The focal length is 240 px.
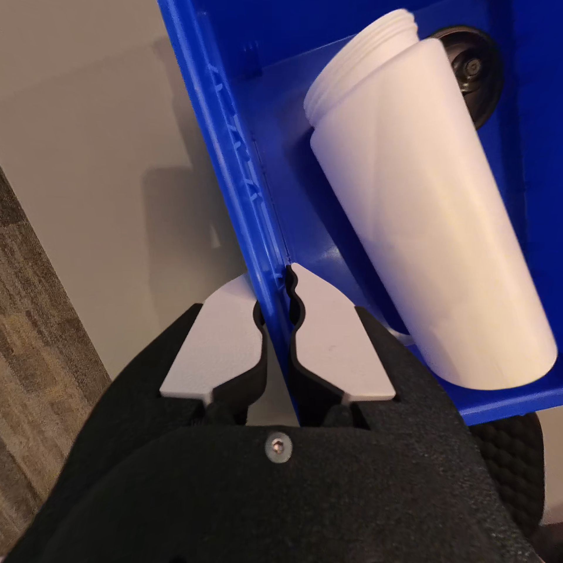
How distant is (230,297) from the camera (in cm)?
9.9

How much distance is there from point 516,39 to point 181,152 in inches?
9.08

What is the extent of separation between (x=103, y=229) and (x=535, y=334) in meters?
0.298

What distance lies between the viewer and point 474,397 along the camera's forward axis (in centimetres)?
17.0

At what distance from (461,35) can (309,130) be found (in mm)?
93

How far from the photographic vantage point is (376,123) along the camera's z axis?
0.108 m

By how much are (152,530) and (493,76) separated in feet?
0.783

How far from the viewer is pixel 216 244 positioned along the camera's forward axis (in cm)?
19.3

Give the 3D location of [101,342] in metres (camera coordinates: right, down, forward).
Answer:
(-0.163, 0.056, 0.215)

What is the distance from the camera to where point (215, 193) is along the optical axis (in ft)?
0.604

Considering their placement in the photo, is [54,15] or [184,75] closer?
[184,75]

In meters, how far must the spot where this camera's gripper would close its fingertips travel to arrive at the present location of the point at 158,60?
0.170

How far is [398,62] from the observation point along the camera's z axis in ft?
0.328

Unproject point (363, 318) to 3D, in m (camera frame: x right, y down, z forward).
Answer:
(0.031, 0.014, 0.090)

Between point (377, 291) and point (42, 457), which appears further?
point (42, 457)

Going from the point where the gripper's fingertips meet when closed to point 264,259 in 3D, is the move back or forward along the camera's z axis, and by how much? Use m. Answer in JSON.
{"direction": "back", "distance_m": 0.039}

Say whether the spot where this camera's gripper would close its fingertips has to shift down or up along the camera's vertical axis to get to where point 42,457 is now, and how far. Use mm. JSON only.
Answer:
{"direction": "down", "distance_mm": 894}

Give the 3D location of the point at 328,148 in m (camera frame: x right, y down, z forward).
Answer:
(0.025, -0.071, 0.126)

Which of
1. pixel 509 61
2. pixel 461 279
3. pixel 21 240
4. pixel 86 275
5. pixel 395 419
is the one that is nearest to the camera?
pixel 395 419

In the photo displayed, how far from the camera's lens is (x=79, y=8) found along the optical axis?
0.158 m

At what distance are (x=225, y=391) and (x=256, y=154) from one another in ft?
0.515

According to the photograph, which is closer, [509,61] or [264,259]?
[264,259]

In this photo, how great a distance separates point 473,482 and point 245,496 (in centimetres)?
4.6

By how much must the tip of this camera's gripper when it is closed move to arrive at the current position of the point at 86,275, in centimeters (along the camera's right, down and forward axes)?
(-16.5, 0.3, 5.6)

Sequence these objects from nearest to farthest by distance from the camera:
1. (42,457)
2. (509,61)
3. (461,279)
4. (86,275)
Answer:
(461,279)
(509,61)
(86,275)
(42,457)

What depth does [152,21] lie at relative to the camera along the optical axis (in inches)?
6.26

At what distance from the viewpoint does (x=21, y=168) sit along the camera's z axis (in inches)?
7.13
